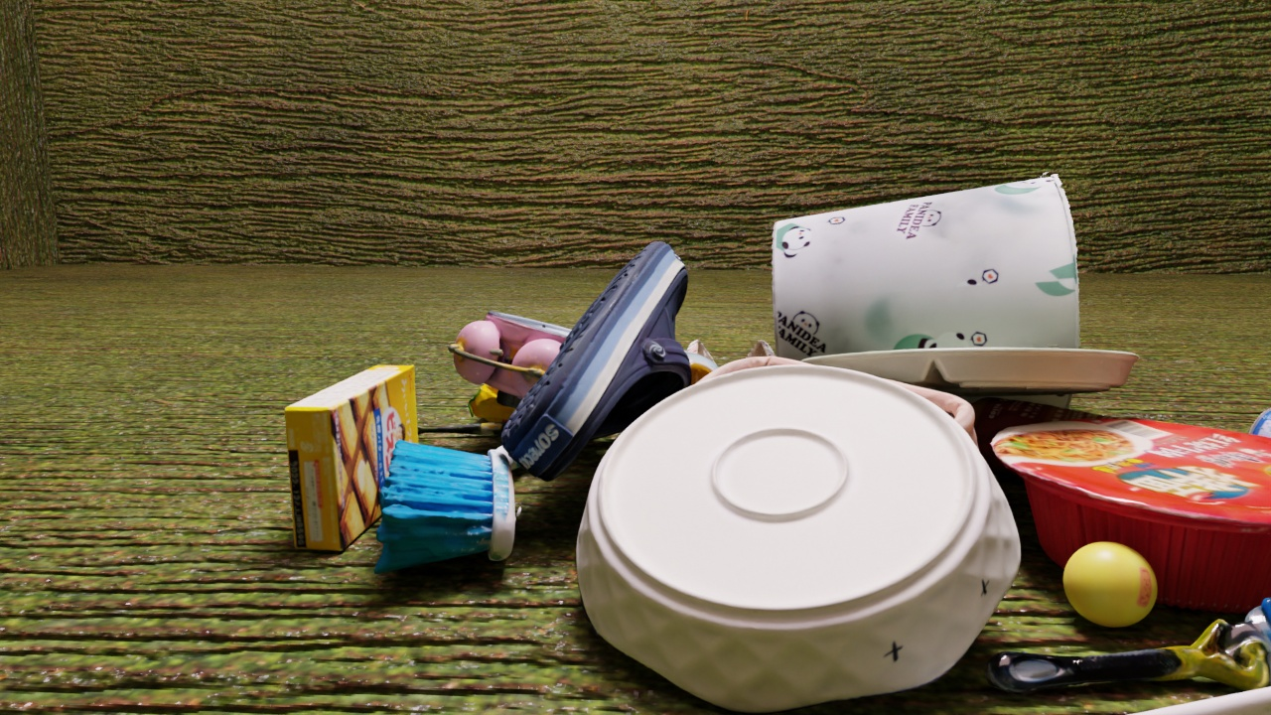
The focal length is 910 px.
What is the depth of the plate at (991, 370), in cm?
66.5
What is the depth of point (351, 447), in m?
0.571
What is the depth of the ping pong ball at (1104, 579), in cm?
43.9
